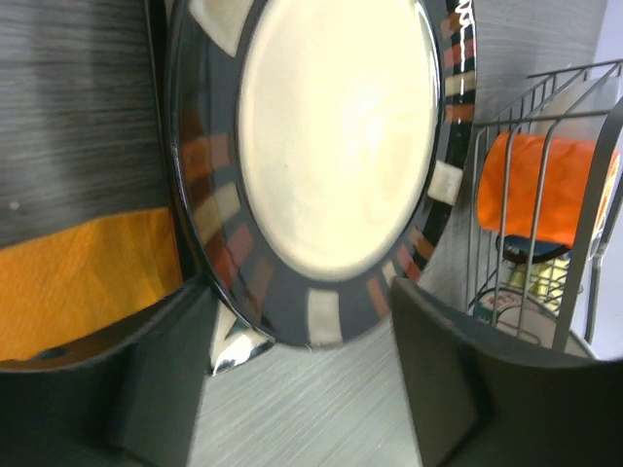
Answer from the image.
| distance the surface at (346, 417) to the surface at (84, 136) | 0.279 metres. |
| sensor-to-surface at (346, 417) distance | 0.311 metres. |
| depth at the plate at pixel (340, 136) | 0.193 metres. |
